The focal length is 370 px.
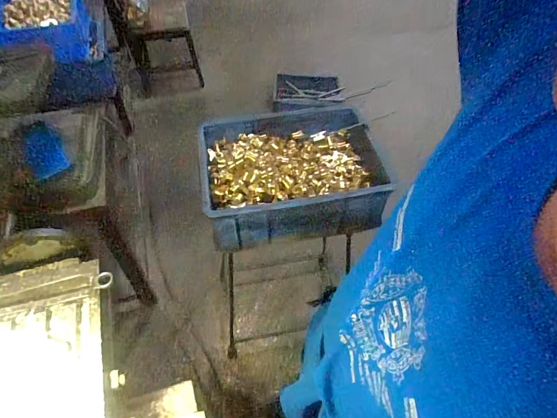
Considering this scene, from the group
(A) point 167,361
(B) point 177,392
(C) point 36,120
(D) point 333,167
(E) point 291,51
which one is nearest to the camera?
(B) point 177,392

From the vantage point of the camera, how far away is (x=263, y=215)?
2.568 ft

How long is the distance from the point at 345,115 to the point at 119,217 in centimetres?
70.6

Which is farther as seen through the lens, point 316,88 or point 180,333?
point 180,333

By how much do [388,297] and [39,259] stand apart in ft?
2.184

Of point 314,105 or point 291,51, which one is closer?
point 291,51

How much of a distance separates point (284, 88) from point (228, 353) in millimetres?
925

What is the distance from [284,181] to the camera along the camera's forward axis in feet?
2.611

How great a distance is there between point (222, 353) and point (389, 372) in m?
1.135

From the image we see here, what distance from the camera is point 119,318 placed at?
1328 millimetres

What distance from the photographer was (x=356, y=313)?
1.104 ft

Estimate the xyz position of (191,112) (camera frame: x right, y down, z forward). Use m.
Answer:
(-0.205, -0.227, 0.866)

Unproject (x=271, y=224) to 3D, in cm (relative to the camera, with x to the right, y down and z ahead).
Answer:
(-1.4, 3.3, 80.0)

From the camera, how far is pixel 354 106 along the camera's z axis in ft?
3.020

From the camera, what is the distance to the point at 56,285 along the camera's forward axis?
0.610 m

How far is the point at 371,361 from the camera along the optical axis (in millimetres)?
321

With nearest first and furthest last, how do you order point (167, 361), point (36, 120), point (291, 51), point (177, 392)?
point (177, 392), point (291, 51), point (36, 120), point (167, 361)

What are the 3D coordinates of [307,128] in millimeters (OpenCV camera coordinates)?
(75, -208, 948)

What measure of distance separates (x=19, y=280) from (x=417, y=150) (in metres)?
0.831

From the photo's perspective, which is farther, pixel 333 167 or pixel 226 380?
pixel 226 380

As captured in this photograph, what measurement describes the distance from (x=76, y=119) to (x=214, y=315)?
0.803 meters

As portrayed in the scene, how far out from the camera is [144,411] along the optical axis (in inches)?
27.12

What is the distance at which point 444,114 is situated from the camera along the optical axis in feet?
2.779
